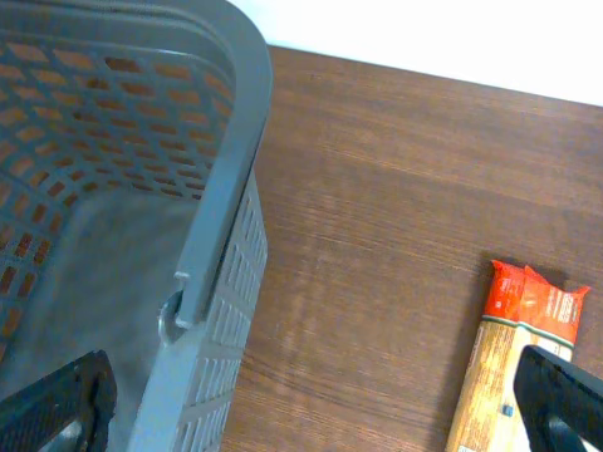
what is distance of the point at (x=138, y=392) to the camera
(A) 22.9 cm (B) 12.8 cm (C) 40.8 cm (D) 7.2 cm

(C) 40.8 cm

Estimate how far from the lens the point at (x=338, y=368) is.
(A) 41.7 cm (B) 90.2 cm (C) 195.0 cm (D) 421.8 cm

(A) 41.7 cm

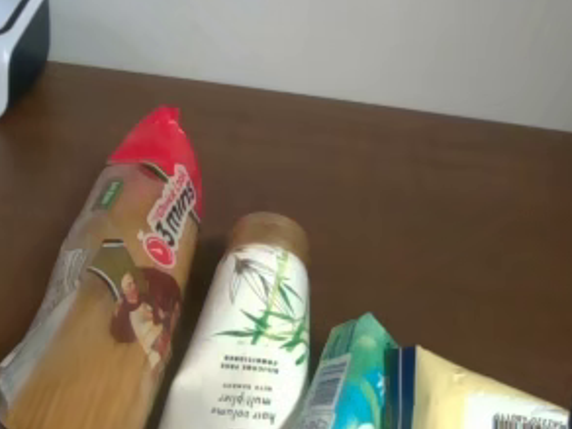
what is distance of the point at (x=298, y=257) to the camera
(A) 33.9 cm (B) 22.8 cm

(A) 33.9 cm

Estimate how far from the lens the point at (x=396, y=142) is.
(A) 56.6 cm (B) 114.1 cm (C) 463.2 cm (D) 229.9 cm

(A) 56.6 cm

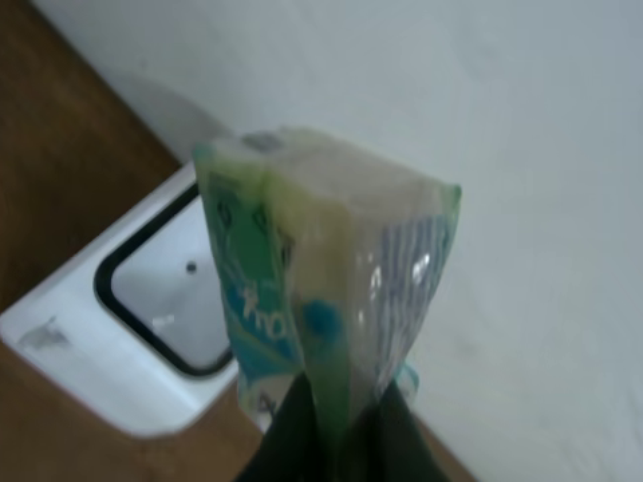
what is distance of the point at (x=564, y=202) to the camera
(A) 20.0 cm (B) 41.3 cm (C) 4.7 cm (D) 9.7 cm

(A) 20.0 cm

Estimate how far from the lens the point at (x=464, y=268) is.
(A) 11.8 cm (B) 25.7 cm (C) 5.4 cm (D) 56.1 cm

(B) 25.7 cm

